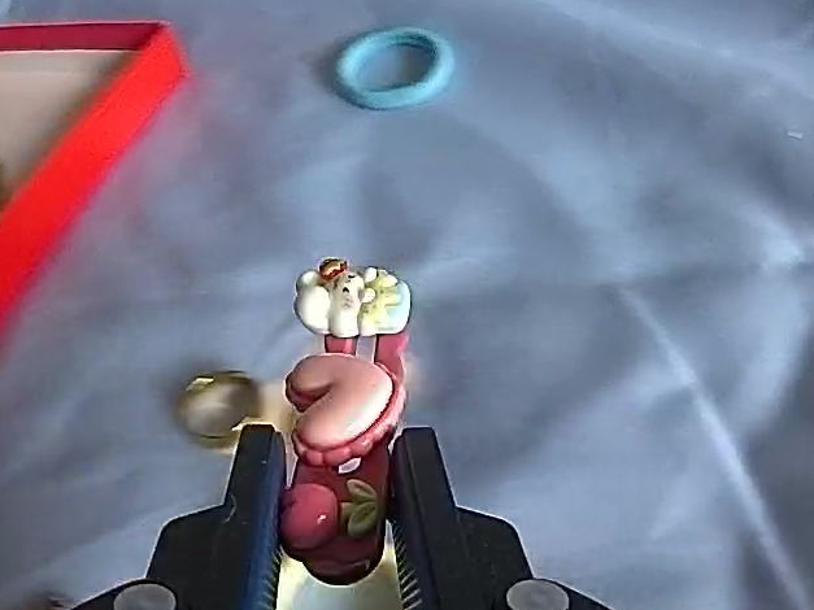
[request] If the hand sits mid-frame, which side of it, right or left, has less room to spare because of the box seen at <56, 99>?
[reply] left
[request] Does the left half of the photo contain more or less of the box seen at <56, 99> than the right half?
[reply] more
